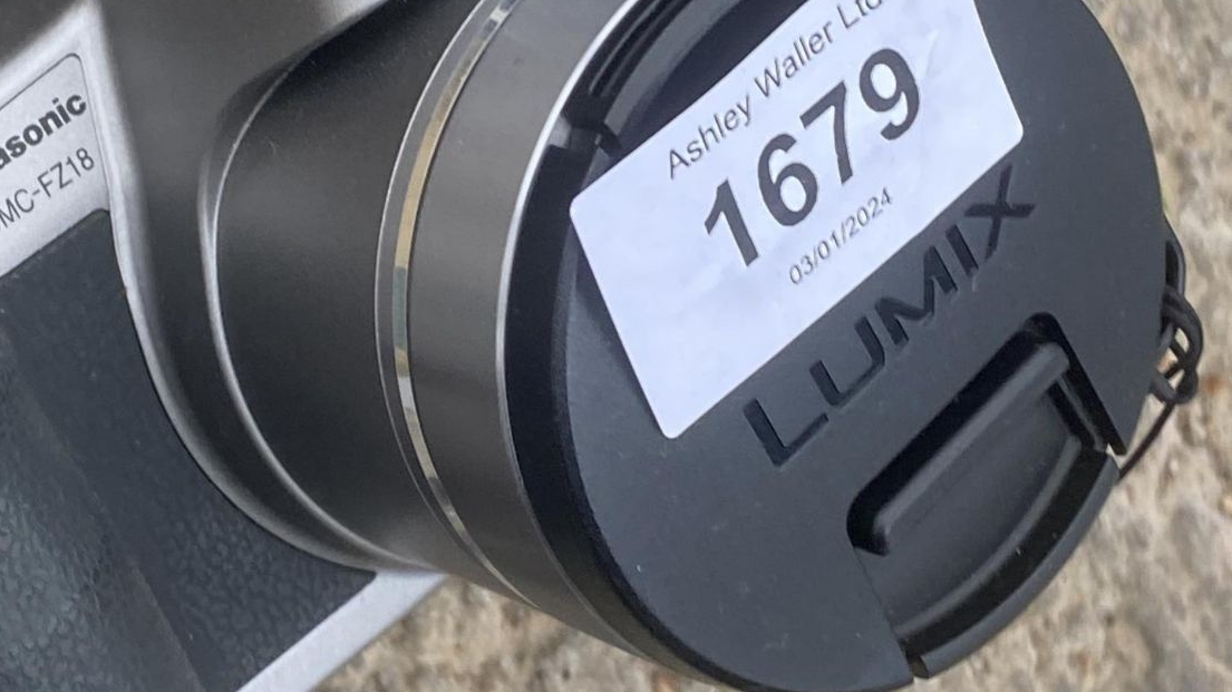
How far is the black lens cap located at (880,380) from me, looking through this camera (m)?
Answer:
0.245 meters.
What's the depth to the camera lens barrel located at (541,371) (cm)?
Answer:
23.0 centimeters.
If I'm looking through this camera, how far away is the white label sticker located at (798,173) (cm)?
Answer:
23.9 centimeters.
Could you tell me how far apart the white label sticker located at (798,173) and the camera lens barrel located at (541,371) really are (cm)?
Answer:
2.7 centimeters.
